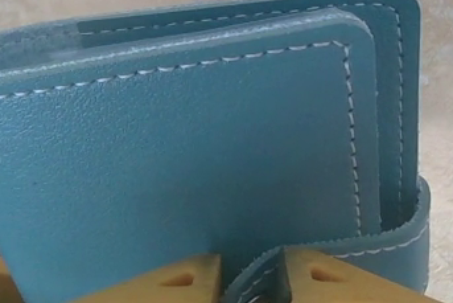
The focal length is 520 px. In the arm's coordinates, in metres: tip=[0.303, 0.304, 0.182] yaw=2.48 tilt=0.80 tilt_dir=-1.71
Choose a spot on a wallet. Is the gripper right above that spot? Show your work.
Wallet: pixel (163, 172)
Where the gripper would land: (254, 276)
Gap right in the picture ~ -0.004 m
Gap up in the picture ~ 0.017 m
Picture right, in the arm's axes = (cos(yaw), sin(yaw)) = (cos(2.48), sin(2.48)) = (-0.789, 0.614)
Picture up, in the arm's axes = (-sin(yaw), cos(yaw)) = (-0.614, -0.789)
Move = gap right * picture right + gap up * picture up = -0.004 * (-0.789, 0.614) + 0.017 * (-0.614, -0.789) = (-0.007, -0.016) m
Target = tip + move = (0.303, 0.304) + (-0.007, -0.016) = (0.296, 0.288) m
Length of the move = sqrt((-0.007)**2 + (-0.016)**2) = 0.017 m
Lined up (within 0.02 m)? 0.017 < 0.02, so yes
